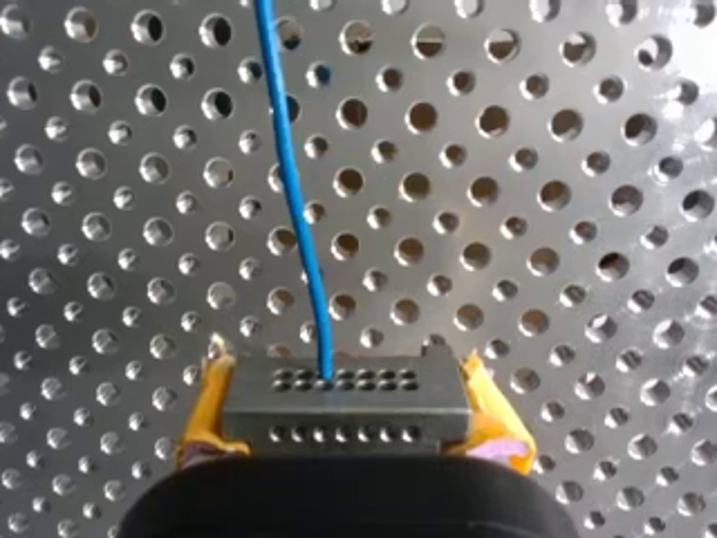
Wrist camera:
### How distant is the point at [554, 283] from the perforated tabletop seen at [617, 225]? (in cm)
2.5

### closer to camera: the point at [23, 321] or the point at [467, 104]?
point at [467, 104]

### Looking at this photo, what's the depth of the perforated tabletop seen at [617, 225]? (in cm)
20.3

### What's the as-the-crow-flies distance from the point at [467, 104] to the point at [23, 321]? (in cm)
16.3

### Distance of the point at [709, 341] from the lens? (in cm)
21.2

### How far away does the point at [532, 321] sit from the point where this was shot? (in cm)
21.7

